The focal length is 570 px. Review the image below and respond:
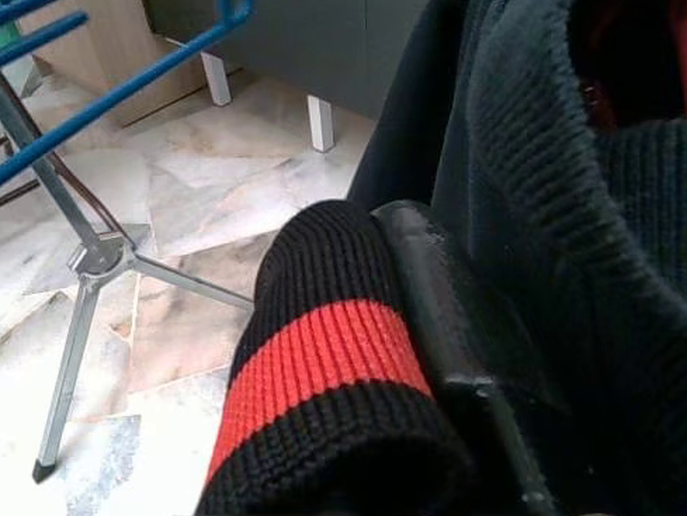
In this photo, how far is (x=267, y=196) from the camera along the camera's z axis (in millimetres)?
1241

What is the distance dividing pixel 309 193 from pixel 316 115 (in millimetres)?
184

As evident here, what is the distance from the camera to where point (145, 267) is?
0.807 meters

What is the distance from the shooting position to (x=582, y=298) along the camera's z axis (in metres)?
0.068

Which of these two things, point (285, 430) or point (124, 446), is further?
point (124, 446)

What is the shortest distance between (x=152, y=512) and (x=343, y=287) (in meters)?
0.846

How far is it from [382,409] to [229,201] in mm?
1209

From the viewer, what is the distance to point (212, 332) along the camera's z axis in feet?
3.267

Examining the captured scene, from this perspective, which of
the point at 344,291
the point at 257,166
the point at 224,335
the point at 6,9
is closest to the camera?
the point at 344,291

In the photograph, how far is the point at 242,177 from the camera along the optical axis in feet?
4.245

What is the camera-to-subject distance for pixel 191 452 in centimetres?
84.1

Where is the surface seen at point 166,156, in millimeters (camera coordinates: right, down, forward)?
(-438, -250, 1373)

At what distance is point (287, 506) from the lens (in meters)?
0.064

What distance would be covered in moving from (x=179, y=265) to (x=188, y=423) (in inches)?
14.02

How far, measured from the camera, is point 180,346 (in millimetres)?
979

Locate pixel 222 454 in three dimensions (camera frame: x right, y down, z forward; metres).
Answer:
(-0.015, 0.025, 0.070)

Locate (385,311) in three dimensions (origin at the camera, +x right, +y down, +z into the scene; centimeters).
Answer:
(0.5, 0.6, 6.3)

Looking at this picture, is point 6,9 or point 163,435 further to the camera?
point 163,435

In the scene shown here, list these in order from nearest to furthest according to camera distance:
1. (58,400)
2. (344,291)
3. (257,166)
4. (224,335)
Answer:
(344,291)
(58,400)
(224,335)
(257,166)

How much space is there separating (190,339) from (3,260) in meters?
0.509

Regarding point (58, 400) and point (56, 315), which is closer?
point (58, 400)

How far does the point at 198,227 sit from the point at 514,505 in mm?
1172

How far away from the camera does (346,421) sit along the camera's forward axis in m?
0.066
